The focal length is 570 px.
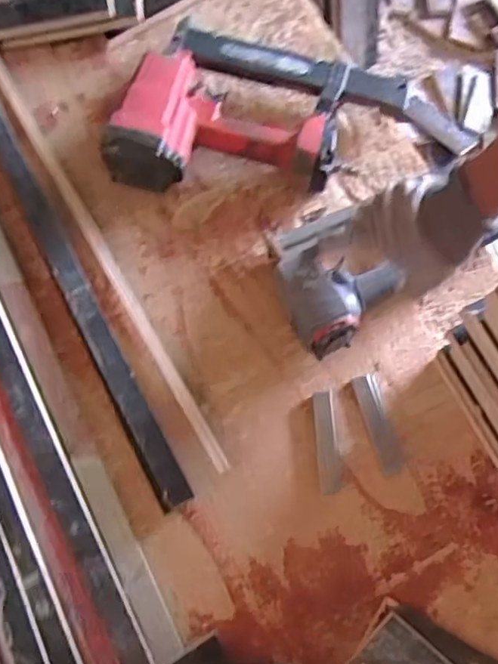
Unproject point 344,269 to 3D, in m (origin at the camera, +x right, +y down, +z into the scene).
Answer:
(0.111, -0.069, 0.673)

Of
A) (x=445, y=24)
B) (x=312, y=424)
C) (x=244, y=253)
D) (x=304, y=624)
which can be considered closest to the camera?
(x=304, y=624)

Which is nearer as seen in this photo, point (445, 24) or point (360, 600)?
point (360, 600)

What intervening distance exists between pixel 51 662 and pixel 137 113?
585mm

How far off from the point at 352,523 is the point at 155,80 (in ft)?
1.817

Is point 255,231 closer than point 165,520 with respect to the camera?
No

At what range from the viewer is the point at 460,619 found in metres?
0.547

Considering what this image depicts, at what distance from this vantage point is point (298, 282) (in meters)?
0.626

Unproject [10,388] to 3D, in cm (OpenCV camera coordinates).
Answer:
(-25.5, 6.3, 61.0)

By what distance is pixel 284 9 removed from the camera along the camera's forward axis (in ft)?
2.865

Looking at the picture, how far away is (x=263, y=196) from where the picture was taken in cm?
74.7

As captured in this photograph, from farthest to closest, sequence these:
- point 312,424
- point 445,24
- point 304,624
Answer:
point 445,24 → point 312,424 → point 304,624

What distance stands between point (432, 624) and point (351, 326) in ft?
1.061

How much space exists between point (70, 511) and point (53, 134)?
473 mm

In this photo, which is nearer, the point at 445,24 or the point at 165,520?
the point at 165,520

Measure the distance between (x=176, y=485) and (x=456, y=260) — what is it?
35.6 cm

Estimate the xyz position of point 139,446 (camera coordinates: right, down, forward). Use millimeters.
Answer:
(-114, 120, 583)

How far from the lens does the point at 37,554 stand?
1.753ft

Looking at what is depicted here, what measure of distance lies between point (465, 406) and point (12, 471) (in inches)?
19.55

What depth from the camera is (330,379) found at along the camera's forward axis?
640 millimetres

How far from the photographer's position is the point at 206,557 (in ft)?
1.882

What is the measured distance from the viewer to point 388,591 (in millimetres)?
561

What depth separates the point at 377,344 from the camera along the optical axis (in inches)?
26.24
